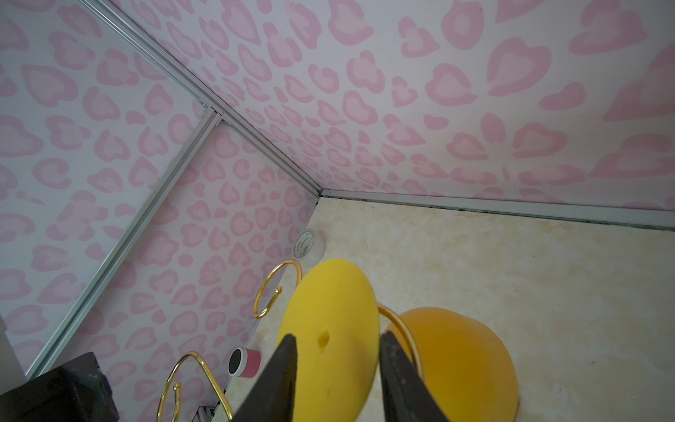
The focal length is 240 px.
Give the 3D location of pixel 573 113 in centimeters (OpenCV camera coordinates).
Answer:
(26.7, -10.4, 26.4)

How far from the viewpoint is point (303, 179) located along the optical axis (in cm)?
82.8

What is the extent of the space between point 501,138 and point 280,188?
0.634m

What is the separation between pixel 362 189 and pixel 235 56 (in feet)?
1.408

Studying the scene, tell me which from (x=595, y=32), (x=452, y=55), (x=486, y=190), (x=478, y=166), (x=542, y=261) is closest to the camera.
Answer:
(x=595, y=32)

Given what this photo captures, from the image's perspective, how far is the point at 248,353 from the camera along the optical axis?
24.58 inches

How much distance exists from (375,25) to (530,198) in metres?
0.366

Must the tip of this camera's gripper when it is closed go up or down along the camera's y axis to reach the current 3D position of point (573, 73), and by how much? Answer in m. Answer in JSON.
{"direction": "up", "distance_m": 0.180}

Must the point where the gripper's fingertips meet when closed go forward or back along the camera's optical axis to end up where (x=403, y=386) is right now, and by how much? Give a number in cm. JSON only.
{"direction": "back", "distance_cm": 2.8}

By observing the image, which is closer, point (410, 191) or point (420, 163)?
point (420, 163)

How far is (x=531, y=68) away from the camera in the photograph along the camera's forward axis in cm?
24.8

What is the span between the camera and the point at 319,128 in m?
0.542

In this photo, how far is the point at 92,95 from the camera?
1.662ft

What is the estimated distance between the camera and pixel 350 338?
107 mm

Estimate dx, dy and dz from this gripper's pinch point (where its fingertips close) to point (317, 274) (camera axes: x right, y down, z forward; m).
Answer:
(-0.010, -0.015, 0.051)

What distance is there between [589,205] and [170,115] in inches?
33.96

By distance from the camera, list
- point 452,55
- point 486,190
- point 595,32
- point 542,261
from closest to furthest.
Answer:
point 595,32, point 452,55, point 542,261, point 486,190

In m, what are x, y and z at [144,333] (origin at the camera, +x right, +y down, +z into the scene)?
(-0.497, 0.296, 0.613)

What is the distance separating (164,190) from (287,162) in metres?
0.344

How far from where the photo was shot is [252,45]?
0.415 m

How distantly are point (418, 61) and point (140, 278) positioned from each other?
2.455 ft

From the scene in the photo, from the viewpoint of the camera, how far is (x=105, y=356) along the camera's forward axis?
0.570m

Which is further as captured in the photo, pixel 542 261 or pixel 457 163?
pixel 457 163

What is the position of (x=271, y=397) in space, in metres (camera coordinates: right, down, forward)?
(-0.017, 0.047, 0.064)

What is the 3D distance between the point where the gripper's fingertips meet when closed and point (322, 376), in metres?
0.024

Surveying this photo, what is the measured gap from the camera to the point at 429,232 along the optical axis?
490mm
